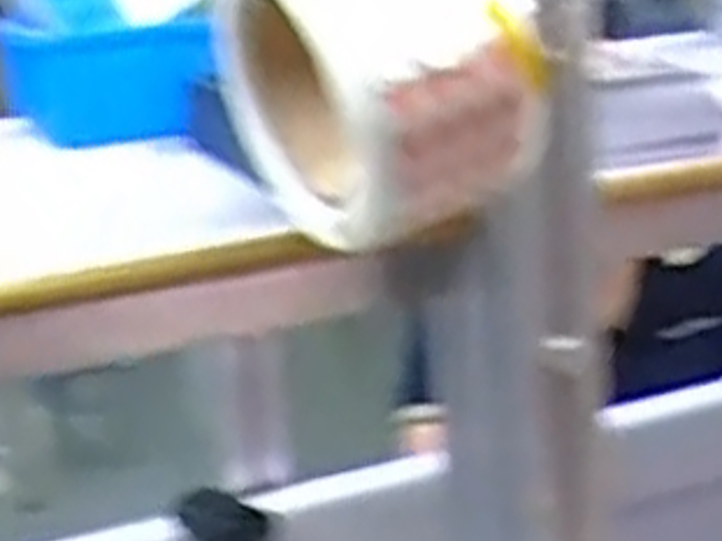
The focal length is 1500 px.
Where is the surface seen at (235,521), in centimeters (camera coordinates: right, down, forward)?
(-7.8, 15.5, 92.6)

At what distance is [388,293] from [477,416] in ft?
0.225

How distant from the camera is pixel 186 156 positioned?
80.7 cm

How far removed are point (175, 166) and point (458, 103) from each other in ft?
1.093

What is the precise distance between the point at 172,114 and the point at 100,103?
4.8cm

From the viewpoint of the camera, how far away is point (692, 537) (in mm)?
1016

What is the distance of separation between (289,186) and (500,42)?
4.82 inches

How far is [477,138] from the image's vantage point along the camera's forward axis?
0.519 metres

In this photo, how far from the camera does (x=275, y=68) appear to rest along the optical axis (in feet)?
1.782

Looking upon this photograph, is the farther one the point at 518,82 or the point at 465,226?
the point at 465,226

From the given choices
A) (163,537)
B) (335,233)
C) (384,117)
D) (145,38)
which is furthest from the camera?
(163,537)

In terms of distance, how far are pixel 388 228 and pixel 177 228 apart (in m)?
0.315

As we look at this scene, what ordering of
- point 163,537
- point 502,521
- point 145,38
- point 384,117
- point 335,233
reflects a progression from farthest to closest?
point 163,537 → point 145,38 → point 502,521 → point 335,233 → point 384,117

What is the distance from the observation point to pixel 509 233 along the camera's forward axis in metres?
0.600

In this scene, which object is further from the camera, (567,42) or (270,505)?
(270,505)

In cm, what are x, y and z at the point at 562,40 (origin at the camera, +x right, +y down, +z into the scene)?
(8.1, -9.2, 60.2)

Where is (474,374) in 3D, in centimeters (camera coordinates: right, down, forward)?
(5.0, 4.6, 66.5)

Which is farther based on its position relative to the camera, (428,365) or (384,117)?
(428,365)

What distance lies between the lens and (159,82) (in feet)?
2.641

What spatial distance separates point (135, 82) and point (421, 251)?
0.243m

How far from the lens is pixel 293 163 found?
1.910ft

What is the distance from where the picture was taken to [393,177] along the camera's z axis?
0.512m

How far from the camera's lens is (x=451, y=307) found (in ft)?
2.136
